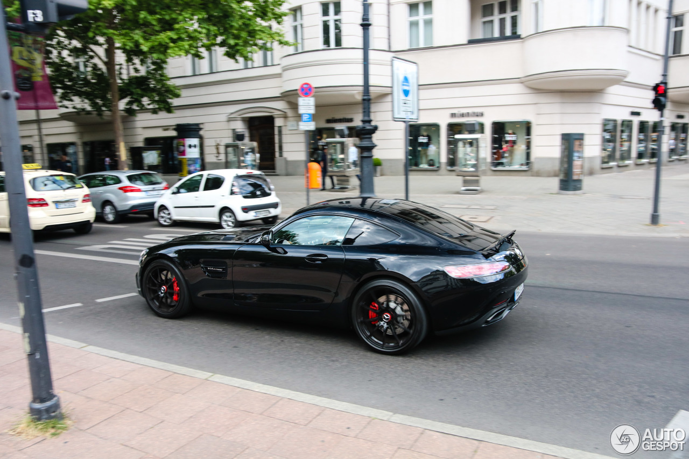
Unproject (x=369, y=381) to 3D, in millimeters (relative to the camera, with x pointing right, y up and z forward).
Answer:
(205, -1244, 4387)

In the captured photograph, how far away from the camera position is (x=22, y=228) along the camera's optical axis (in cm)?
346

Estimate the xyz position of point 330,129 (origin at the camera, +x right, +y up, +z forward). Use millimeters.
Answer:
(-680, 4960, 26516)

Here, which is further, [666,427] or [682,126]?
[682,126]

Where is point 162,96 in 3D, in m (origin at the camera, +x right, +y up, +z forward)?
(-7.90, 5.80, 23.27)

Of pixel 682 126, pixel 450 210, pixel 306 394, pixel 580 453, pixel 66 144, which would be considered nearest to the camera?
pixel 580 453

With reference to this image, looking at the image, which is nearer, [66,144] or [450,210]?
[450,210]

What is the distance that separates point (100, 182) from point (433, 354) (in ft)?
43.5

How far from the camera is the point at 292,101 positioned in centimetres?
2652

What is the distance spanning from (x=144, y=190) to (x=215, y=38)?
6.19 meters

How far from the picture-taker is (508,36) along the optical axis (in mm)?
23719

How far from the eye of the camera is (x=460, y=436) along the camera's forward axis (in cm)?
339

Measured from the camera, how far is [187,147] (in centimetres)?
2209

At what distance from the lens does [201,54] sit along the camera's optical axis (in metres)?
18.0

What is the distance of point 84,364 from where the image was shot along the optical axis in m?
4.73

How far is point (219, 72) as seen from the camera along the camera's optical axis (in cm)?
2914

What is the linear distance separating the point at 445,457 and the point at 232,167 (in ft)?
75.6

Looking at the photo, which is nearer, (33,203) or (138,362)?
(138,362)

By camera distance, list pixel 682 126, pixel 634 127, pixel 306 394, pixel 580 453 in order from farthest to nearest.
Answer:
pixel 682 126
pixel 634 127
pixel 306 394
pixel 580 453

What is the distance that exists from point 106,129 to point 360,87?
62.8 ft

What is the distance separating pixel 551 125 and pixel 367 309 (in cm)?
1984

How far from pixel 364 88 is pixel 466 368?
9897 millimetres

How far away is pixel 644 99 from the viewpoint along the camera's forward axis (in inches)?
1039
